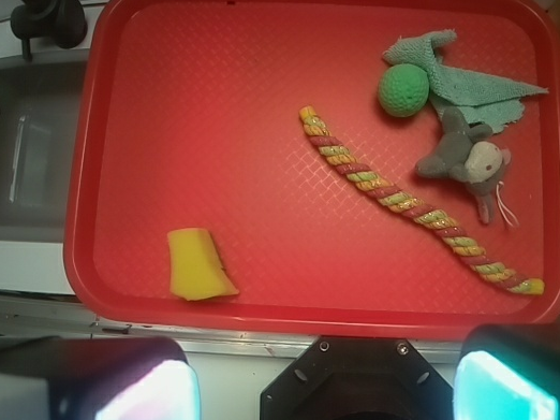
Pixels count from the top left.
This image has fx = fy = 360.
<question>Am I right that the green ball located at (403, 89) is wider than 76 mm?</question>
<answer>No.</answer>
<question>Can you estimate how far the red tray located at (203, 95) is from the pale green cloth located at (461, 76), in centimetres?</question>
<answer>22.2 cm.</answer>
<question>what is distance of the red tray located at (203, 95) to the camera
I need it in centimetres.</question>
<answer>30.8 cm.</answer>
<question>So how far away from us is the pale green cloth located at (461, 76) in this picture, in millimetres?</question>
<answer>289 mm.</answer>
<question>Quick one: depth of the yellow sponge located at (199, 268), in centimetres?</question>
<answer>26.0 cm.</answer>
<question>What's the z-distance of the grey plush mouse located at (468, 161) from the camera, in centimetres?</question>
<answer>25.7 cm.</answer>
